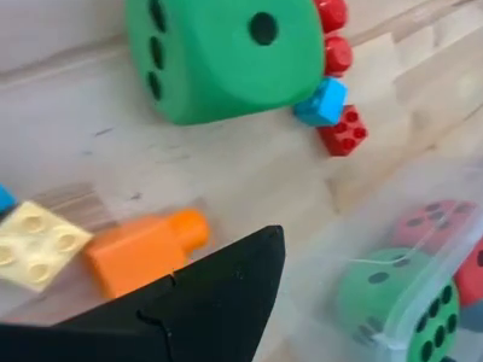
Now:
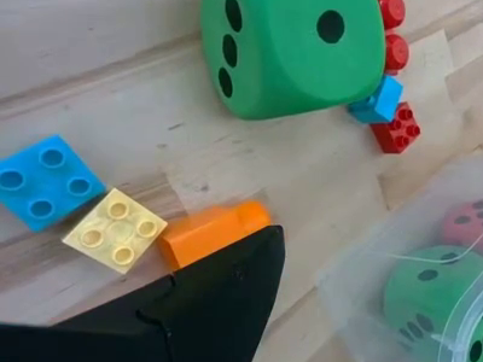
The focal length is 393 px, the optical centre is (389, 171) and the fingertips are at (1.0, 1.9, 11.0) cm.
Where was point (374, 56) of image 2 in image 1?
[312, 58]
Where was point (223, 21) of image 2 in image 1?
[148, 22]
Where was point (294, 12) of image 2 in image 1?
[222, 14]
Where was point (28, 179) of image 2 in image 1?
out of view
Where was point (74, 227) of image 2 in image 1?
out of view
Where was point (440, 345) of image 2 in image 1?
[380, 344]
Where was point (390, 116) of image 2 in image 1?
[335, 119]
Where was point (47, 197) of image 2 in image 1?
out of view
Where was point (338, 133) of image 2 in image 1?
[283, 136]
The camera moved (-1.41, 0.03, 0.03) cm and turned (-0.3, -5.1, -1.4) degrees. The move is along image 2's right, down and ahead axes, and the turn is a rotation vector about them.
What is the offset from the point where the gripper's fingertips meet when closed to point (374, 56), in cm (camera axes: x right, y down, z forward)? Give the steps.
Same point in image 1: (312, 58)
Lens distortion: small
Corrected for the turn = (312, 58) rotated by (0.3, 5.1, 1.4) degrees = (350, 56)
Parallax in x = 350 − 374 = -24 px
Pixels from centre = 350 − 389 = -39 px
Depth = (focal length × move right − pixels from centre × move ahead) ÷ parallax = (393 × (-1.41) − (-39) × 0.03) ÷ (-24) = (-554.13 − (-1.17)) ÷ (-24) = -552.96 ÷ (-24) = 23.0 cm
Right of the camera = (x − centre x) × depth ÷ focal length = (374 − 389) × 23.0 ÷ 393 = -0.9 cm
Down from the camera = (y − centre y) × depth ÷ focal length = (56 − 171) × 23.0 ÷ 393 = -6.7 cm
Offset = (right, down, depth) − fingertips = (-0.9, -6.7, 23.0) − (1.0, 1.9, 11.0) = (-1.9, -8.6, 12.0) cm
Between the fingers? no
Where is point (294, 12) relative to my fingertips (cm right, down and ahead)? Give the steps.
Same point in image 1: (222, 14)
Lens distortion: small
Corrected for the turn = (222, 14) rotated by (0.3, 5.1, 1.4) degrees = (265, 13)
Parallax in x = 265 − 294 = -29 px
Pixels from centre = 265 − 389 = -124 px
Depth = (focal length × move right − pixels from centre × move ahead) ÷ parallax = (393 × (-1.41) − (-124) × 0.03) ÷ (-29) = (-554.13 − (-3.72)) ÷ (-29) = -550.41 ÷ (-29) = 19.0 cm
Right of the camera = (x − centre x) × depth ÷ focal length = (294 − 389) × 19.0 ÷ 393 = -4.6 cm
Down from the camera = (y − centre y) × depth ÷ focal length = (12 − 171) × 19.0 ÷ 393 = -7.7 cm
Offset = (right, down, depth) − fingertips = (-4.6, -7.7, 19.0) − (1.0, 1.9, 11.0) = (-5.6, -9.6, 8.0) cm
Between the fingers? no
